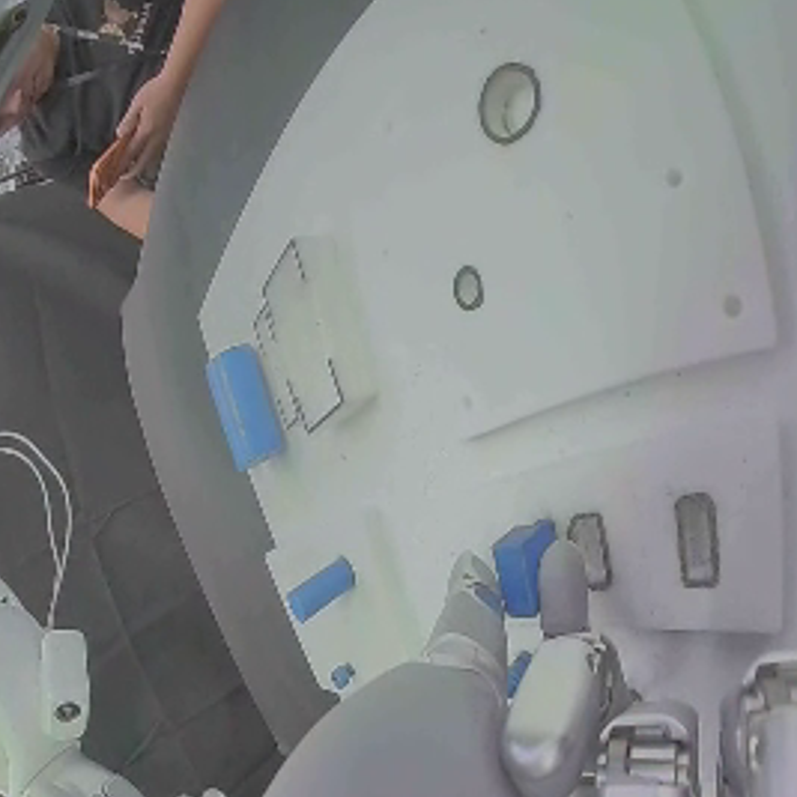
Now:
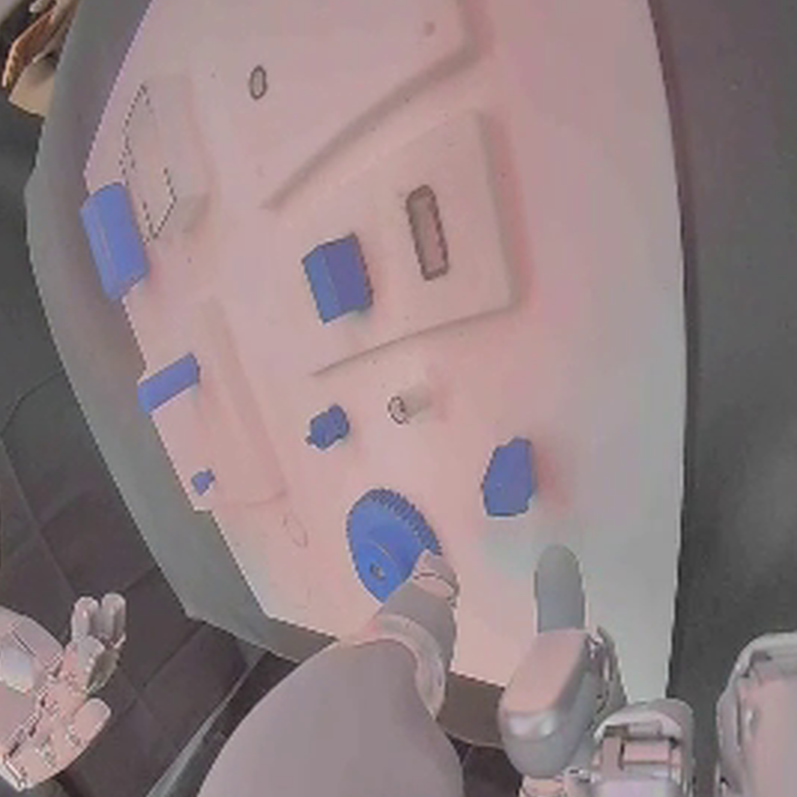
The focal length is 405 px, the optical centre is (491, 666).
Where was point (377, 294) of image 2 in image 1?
[617, 580]
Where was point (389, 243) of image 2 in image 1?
[644, 537]
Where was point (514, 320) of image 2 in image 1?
[769, 636]
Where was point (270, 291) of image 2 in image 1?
[459, 525]
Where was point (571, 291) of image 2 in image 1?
out of view
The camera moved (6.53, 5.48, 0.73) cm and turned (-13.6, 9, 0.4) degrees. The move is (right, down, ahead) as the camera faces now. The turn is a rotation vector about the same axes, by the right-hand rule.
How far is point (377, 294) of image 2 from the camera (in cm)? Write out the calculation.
Match in image 1: (617, 580)
Lens distortion: too large to triangulate
Depth ~ 12.4 cm
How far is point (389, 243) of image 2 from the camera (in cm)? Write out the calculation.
Match in image 1: (644, 537)
Lens distortion: too large to triangulate
Depth ~ 10.9 cm
